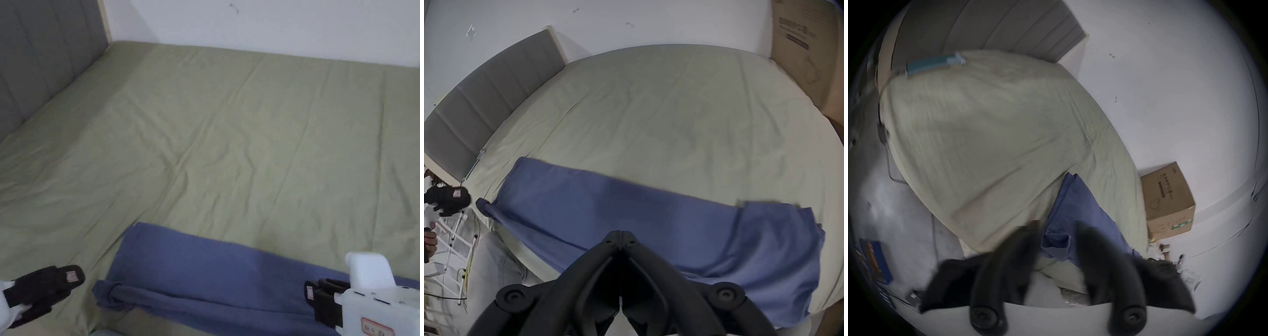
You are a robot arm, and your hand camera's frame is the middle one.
I'd like the distance from the camera to the spot at (565, 126). (Unit: meters)

0.39 meters

I'd like the distance from the camera to the shirt @ (640, 213). (Unit: meters)

0.22 meters

I'd like the distance from the camera to the spot at (709, 179). (Unit: meters)

0.23 meters

I'd like the distance from the camera to the spot at (737, 123). (Unit: meters)

0.28 meters

I'd like the distance from the camera to the spot at (753, 166). (Unit: meters)

0.22 meters

I'd like the distance from the camera to the spot at (590, 52). (Unit: meters)

0.90 meters

